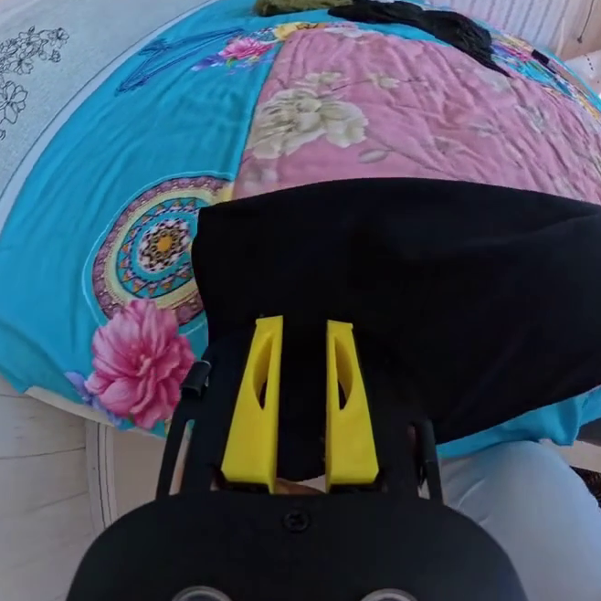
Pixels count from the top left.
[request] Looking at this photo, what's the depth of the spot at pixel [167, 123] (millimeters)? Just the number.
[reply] 425
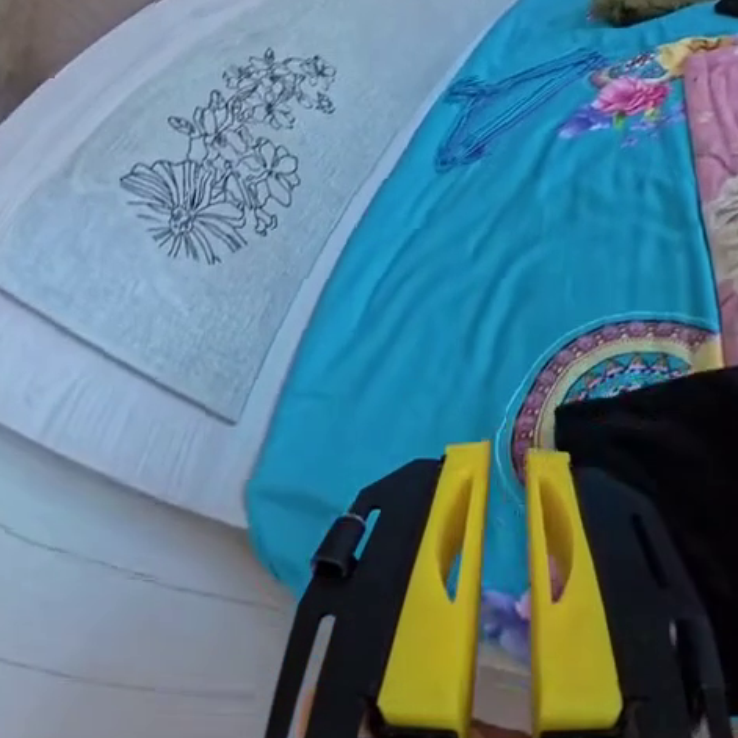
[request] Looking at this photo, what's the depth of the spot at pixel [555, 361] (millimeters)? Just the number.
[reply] 463
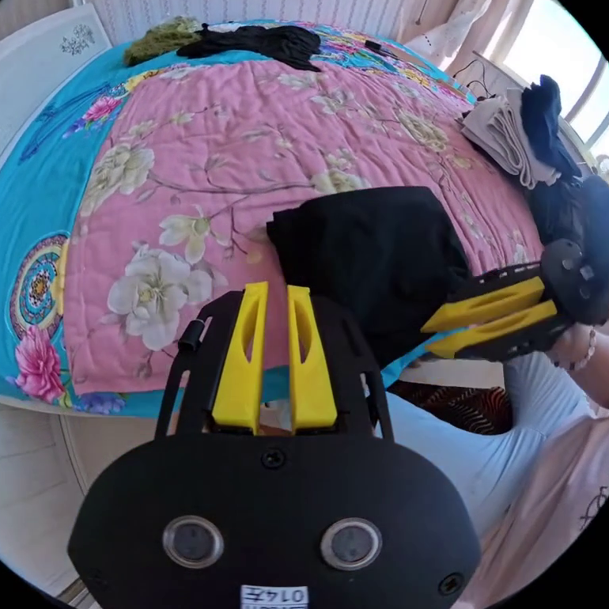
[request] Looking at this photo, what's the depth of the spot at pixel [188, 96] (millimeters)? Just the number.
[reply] 406
